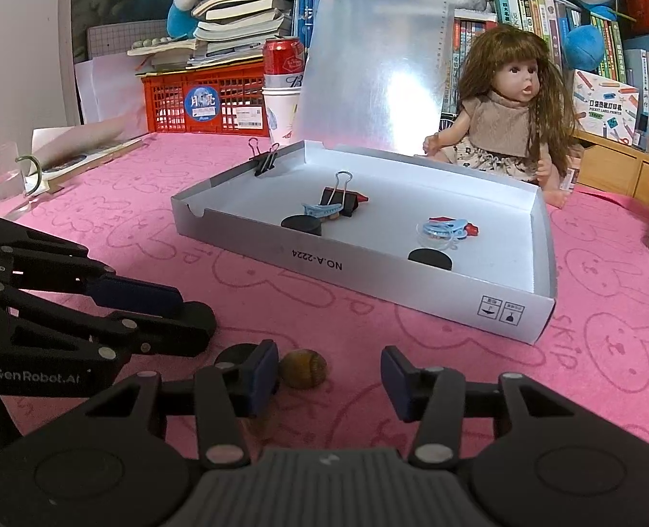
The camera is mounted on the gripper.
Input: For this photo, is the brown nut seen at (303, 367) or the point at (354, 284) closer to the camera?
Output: brown nut seen at (303, 367)
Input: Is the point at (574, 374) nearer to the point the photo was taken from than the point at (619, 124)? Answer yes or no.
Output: Yes
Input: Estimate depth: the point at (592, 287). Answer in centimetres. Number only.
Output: 24.0
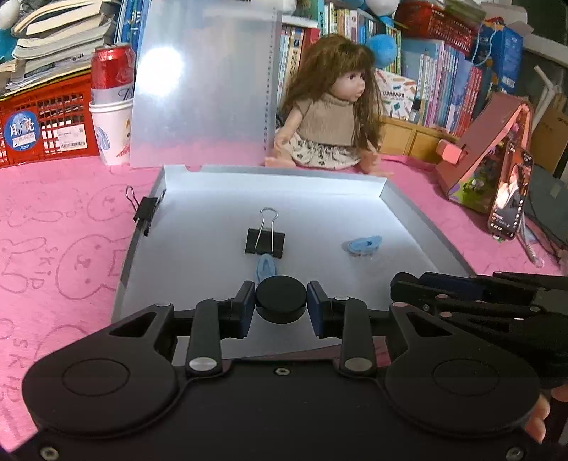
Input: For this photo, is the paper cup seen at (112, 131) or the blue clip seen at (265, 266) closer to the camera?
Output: blue clip
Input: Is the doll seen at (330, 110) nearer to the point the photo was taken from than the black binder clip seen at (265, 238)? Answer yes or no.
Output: No
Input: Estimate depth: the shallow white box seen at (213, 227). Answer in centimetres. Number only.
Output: 25.0
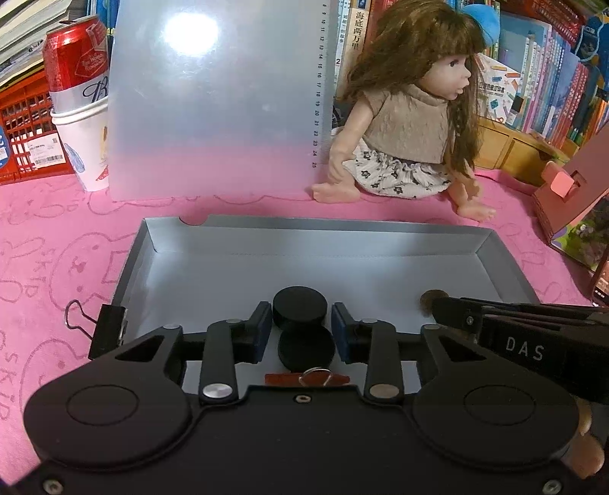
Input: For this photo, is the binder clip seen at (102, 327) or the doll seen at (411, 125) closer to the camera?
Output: binder clip
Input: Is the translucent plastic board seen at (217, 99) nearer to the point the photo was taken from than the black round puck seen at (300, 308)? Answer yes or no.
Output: No
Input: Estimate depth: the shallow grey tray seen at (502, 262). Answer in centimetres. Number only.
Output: 21.2
